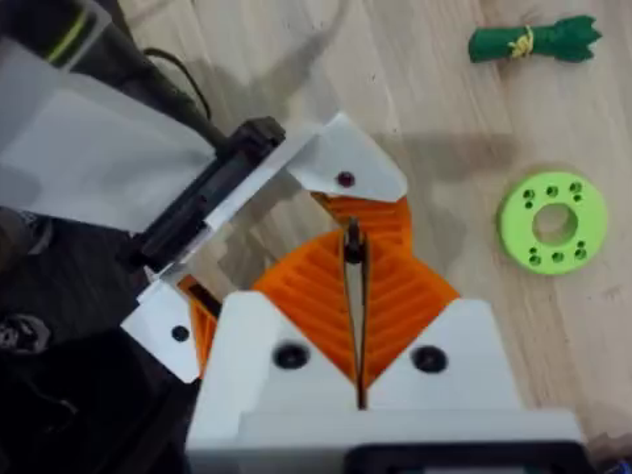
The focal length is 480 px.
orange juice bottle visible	false
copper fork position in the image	copper fork not visible
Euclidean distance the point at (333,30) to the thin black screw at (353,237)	282 millimetres
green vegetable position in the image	(535,38)
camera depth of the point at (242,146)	235 millimetres
